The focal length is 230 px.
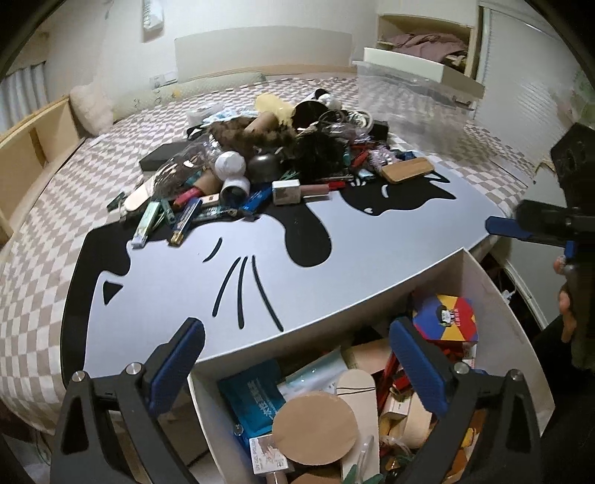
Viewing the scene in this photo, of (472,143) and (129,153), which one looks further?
(472,143)

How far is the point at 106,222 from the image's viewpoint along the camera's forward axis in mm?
313

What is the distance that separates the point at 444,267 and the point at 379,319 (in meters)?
0.097

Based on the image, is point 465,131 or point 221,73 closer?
point 465,131

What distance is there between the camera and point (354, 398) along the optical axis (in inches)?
6.23

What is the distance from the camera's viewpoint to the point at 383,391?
0.557ft

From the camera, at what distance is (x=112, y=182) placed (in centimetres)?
42.0

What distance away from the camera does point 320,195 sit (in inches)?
13.93

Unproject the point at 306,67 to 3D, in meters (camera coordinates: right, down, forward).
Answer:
(0.073, -1.245, 1.142)

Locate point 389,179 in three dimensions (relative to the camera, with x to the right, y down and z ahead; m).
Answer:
(0.171, -0.137, 0.373)

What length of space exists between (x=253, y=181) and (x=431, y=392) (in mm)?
348

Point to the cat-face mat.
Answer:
(372, 268)

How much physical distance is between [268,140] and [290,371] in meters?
0.320

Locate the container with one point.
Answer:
[495, 298]

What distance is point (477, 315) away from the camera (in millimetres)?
209

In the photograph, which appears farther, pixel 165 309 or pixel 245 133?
pixel 245 133

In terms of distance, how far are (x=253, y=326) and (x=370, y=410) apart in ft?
0.436

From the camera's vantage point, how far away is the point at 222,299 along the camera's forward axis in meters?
0.224

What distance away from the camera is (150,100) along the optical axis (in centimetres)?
83.7
